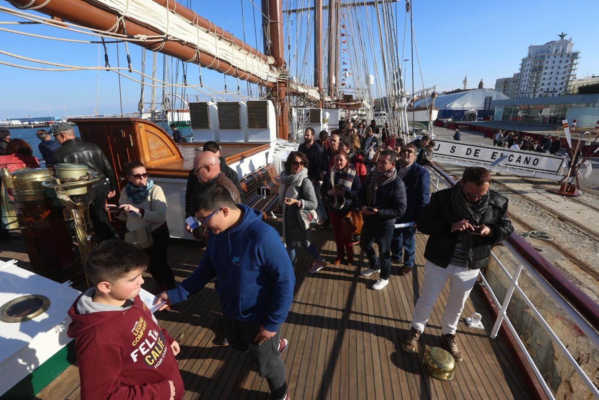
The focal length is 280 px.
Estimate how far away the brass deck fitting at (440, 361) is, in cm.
220.5
